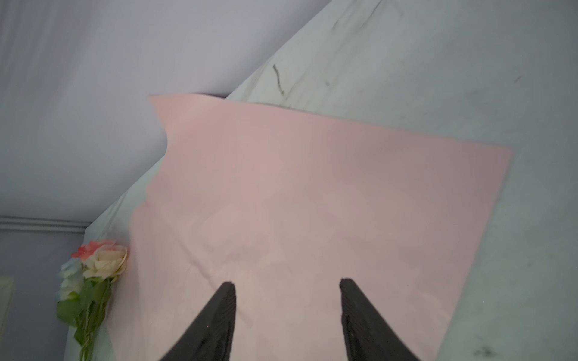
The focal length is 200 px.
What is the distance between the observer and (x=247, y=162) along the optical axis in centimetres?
32.2

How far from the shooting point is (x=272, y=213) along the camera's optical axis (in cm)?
27.2

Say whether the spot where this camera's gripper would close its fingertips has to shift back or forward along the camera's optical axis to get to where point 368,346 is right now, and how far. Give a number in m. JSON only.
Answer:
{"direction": "back", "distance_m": 0.028}

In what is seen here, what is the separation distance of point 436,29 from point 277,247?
0.288 m

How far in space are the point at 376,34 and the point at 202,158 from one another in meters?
0.336

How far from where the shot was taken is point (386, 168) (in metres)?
0.207

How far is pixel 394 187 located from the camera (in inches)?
7.85

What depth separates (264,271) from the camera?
25.7 centimetres

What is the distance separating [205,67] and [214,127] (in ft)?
0.326

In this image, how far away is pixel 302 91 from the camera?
0.295m

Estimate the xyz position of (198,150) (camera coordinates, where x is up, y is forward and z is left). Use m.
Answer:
(0.046, 0.411, 0.176)

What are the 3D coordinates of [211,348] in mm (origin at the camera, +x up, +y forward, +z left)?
(-55, 68, 25)

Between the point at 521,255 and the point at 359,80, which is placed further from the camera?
the point at 359,80

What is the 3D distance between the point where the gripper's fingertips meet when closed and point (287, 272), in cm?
15.6

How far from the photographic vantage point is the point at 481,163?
16.8 cm

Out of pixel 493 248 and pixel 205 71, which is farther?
pixel 205 71

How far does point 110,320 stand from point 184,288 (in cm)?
27.8

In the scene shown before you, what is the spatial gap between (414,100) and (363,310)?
20.8 cm

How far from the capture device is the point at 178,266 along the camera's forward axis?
0.354 m

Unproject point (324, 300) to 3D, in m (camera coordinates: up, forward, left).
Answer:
(-0.122, 0.210, -0.041)

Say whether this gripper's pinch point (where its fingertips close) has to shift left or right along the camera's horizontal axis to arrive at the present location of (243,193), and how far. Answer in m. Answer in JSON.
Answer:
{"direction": "left", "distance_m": 0.062}

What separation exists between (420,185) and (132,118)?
50.3cm

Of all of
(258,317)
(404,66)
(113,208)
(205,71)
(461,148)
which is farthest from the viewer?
(113,208)

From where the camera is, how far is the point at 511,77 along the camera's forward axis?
0.170 metres

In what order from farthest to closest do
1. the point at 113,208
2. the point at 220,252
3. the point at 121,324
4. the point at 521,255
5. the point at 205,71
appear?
the point at 113,208, the point at 121,324, the point at 205,71, the point at 220,252, the point at 521,255

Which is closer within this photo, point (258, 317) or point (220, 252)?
point (258, 317)

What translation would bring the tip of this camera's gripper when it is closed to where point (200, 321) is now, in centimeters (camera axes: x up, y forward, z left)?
(0.3, -2.5, 2.8)
